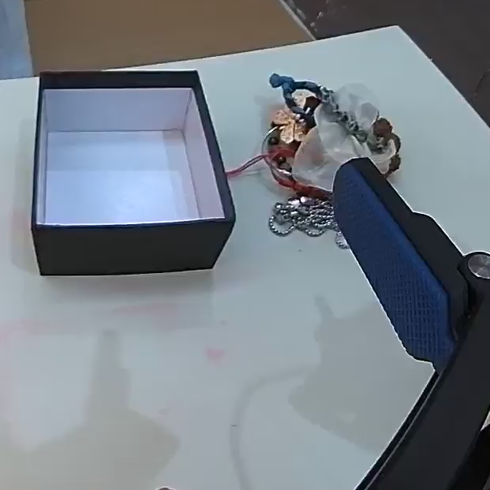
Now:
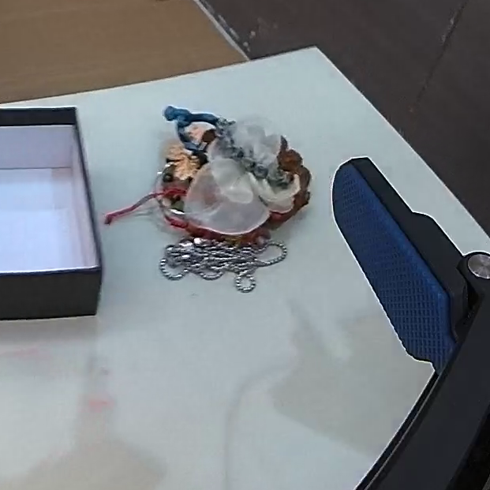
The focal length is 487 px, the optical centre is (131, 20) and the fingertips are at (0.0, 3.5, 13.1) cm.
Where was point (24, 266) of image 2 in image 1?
[152, 218]
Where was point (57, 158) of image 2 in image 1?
[174, 119]
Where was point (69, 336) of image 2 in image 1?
[187, 289]
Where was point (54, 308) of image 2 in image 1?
[174, 262]
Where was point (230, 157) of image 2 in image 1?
[335, 121]
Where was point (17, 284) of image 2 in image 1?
[146, 235]
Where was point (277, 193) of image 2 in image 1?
[375, 156]
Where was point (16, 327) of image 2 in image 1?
[135, 280]
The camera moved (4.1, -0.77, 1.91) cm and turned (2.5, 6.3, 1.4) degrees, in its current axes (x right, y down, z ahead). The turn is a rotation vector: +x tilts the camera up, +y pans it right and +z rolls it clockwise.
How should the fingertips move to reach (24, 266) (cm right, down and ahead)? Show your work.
In image 1: (152, 218)
Lens distortion: too large to triangulate
Estimated depth ≈ 24.6 cm
Right of the camera ≈ -6.0 cm
Down from the camera ≈ 13.9 cm
From the fingertips = (right, down, depth) - fingertips = (-6.0, 13.9, 24.6) - (0.0, 3.5, 13.1) = (-6.0, 10.4, 11.5) cm
Between the fingers? no
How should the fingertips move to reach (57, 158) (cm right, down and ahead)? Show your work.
In image 1: (174, 119)
Lens distortion: small
With the camera's turn undone = (174, 119) rotated by (-2.5, -6.3, -1.4) degrees = (123, 140)
Disparity in x = 123 - 57 = 66 px
Pixels from centre = 123 - 131 = -8 px
Depth = (focal length × move right - pixels from centre × move ahead) / disparity = (487 × 4.1 - (-8) × 1.91) / 66 = (1996.7 - (-15.28)) / 66 = 2011.98 / 66 = 30.5 cm
Right of the camera ≈ -4.8 cm
Down from the camera ≈ 9.0 cm
From the fingertips = (right, down, depth) - fingertips = (-4.8, 9.0, 30.5) - (0.0, 3.5, 13.1) = (-4.8, 5.5, 17.4) cm
Between the fingers? no
